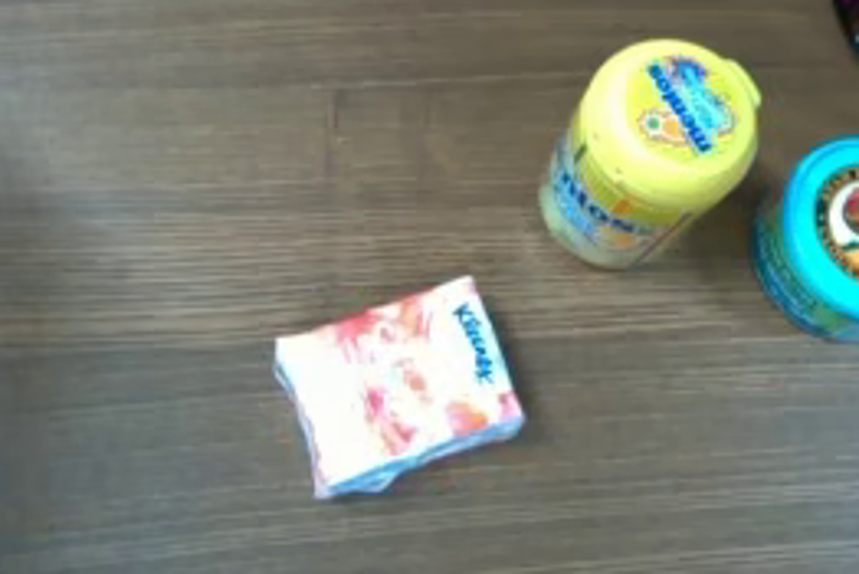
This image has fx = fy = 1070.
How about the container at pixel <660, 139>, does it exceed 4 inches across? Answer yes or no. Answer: no
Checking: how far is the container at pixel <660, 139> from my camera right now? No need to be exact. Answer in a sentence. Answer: Relative to the camera, the container at pixel <660, 139> sits at a depth of 13 inches.
